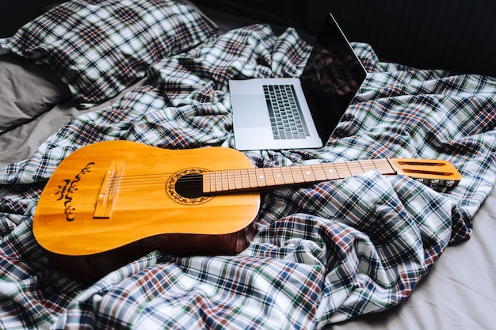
Along the camera's viewing axis, the laptop is 1.250 meters out.
The actual distance between the acoustic guitar @ (175, 201) and the laptop keyboard @ (284, 112) is close to 0.438 meters.
The distance between the camera and the laptop keyboard comes out to 1.202 meters.
Looking through the camera, the acoustic guitar is about 0.904 meters away.
